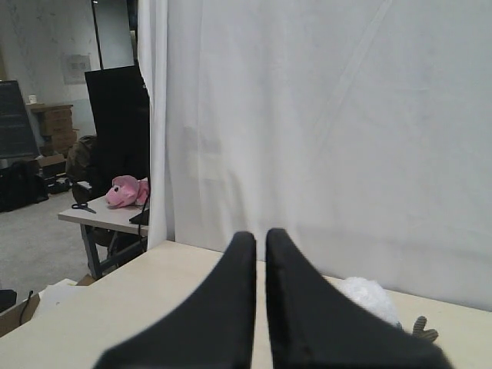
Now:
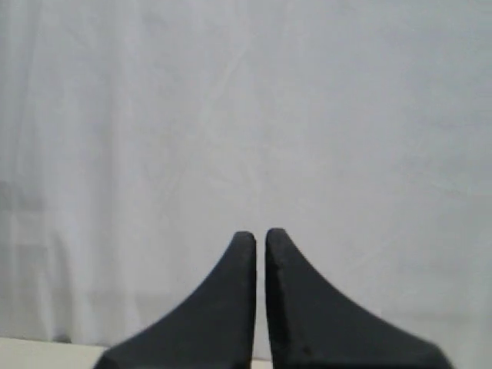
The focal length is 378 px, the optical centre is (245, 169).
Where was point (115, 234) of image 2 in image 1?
[278, 173]
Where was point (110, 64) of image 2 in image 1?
[270, 18]
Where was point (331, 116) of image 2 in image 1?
out of view
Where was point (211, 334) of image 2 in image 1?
on the gripper
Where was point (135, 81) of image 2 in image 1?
[293, 33]
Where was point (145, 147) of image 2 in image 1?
[303, 95]
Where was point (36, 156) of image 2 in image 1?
[213, 107]
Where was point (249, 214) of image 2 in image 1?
[406, 158]
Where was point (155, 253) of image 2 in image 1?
[313, 191]
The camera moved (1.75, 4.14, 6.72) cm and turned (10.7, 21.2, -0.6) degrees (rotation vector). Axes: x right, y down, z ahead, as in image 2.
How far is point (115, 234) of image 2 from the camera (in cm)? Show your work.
Same point in image 1: (278, 173)
Lens distortion: small
With the camera's turn undone = (278, 173) rotated by (-10.7, -21.2, 0.6) degrees = (133, 247)
Disparity in x = 133 - 115 = 18 px
Pixels from centre = 133 - 245 = -112 px
Depth = (focal length · move right - pixels from centre · move ahead) / disparity = (378 · 1.75 - (-112) · 6.72) / 18 = (661.5 - (-752.64)) / 18 = 1414.14 / 18 = 78.6 cm
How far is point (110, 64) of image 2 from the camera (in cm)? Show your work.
Same point in image 1: (270, 18)
Lens distortion: small
With the camera's turn undone = (270, 18) rotated by (-10.7, -21.2, 0.6) degrees = (130, 91)
Disparity in y = 91 - 64 = 27 px
Pixels from centre = 91 - 169 = -78 px
Depth = (focal length · move down - pixels from centre · move ahead) / disparity = (378 · 4.14 - (-78) · 6.72) / 27 = (1564.92 - (-524.16)) / 27 = 2089.08 / 27 = 77.4 cm
